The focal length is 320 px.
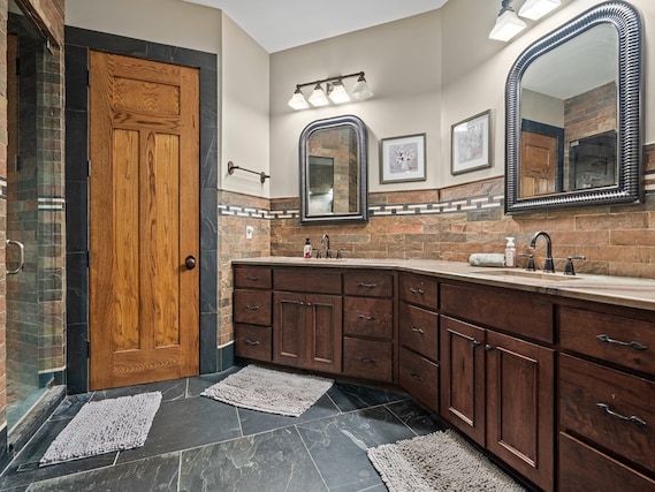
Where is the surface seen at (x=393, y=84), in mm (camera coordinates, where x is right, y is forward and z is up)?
(562, 2741, 1372)

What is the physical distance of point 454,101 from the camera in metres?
2.49

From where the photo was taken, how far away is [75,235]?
89.5 inches

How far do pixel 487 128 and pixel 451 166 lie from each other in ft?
1.26

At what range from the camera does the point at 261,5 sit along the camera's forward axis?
2549 mm

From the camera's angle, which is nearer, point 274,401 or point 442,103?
point 274,401

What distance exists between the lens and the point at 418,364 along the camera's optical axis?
1949 millimetres

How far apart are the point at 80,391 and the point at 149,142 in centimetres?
179

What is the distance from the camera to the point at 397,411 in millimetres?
1974

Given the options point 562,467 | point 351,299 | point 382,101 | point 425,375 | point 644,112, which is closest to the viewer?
point 562,467

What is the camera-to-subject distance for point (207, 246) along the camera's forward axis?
2.56 m

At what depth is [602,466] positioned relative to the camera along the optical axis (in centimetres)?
100

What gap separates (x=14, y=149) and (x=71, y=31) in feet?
2.92

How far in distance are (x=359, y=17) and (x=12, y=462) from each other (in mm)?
3564

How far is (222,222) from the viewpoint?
104 inches

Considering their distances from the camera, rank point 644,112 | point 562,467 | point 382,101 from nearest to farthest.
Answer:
point 562,467, point 644,112, point 382,101

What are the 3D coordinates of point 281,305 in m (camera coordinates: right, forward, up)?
(-0.35, 2.52, -0.46)

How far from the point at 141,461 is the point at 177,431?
25cm

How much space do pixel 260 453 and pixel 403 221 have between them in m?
1.93

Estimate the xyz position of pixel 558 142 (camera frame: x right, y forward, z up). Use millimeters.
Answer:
(1286, 1754, 575)

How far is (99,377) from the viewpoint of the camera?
7.59 feet

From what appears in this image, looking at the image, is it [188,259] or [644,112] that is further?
[188,259]

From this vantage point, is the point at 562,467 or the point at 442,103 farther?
the point at 442,103
